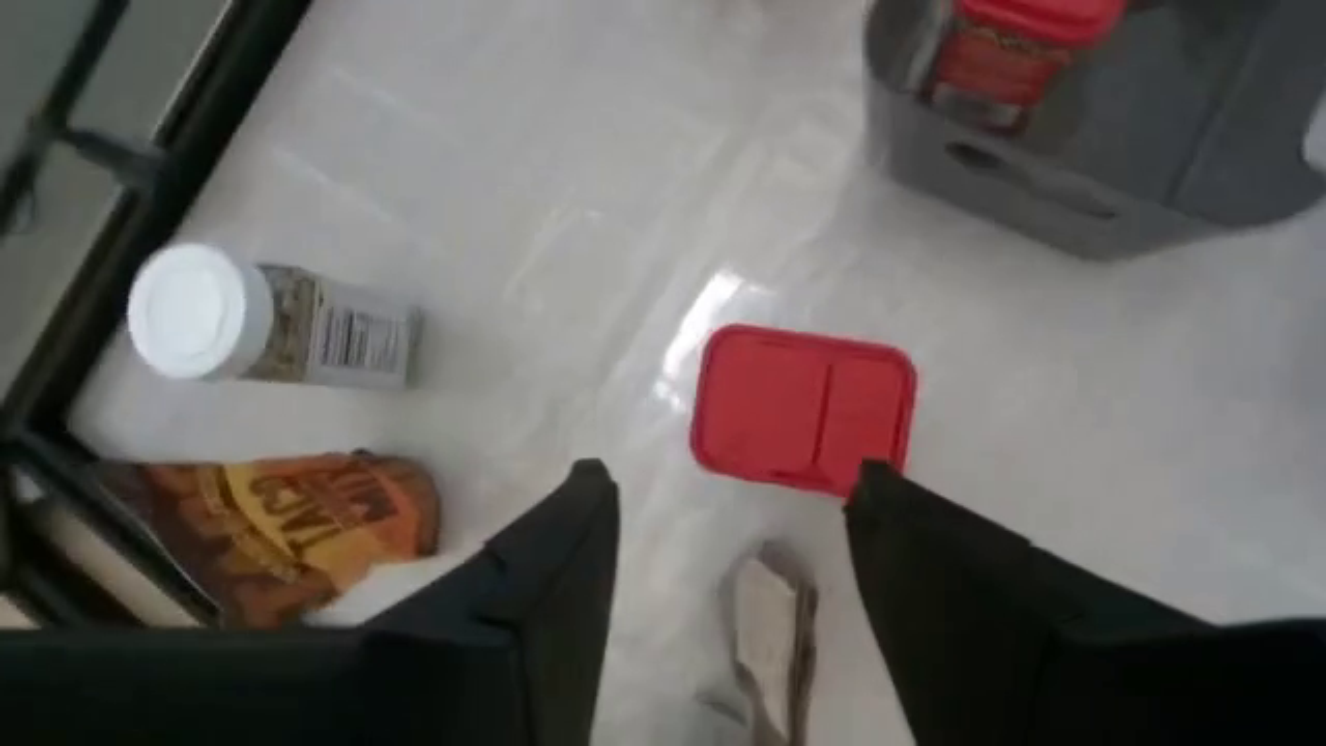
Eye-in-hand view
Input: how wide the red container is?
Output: 6.3 centimeters
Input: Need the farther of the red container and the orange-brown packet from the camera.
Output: the orange-brown packet
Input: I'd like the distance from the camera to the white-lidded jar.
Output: 22.2 centimeters
